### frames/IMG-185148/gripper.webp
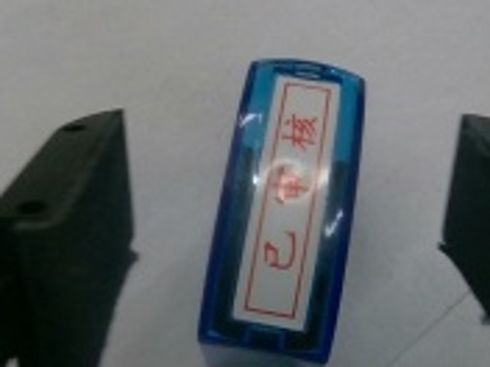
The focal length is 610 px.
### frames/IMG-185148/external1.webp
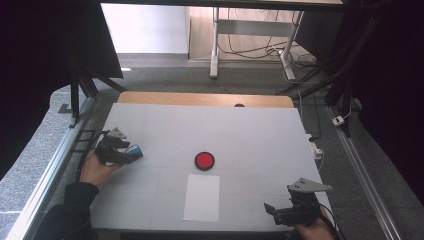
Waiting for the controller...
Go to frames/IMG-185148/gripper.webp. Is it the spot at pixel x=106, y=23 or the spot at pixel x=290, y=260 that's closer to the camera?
spot at pixel x=290, y=260
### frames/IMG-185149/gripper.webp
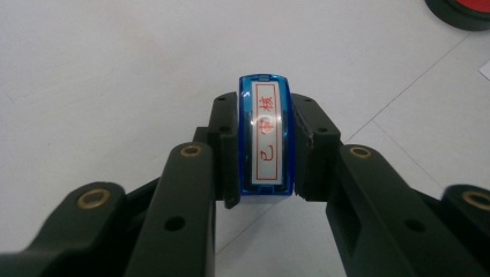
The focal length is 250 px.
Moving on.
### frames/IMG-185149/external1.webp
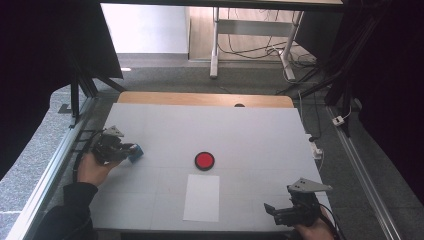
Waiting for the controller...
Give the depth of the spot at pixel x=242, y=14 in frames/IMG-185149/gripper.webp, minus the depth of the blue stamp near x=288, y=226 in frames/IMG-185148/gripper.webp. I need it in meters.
0.090
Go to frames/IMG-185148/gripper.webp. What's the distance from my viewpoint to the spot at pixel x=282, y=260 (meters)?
0.107
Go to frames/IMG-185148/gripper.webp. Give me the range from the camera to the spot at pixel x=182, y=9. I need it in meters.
0.165
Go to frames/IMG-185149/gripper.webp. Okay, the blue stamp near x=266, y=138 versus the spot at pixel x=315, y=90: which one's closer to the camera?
blue stamp near x=266, y=138
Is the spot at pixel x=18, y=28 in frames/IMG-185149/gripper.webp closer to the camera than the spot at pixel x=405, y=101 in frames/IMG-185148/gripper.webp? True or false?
false
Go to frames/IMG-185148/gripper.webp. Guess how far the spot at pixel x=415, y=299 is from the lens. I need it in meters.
0.137
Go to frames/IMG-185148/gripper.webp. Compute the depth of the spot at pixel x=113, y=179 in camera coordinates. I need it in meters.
0.098
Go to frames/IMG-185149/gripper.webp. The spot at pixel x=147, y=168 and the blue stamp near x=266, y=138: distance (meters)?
0.088
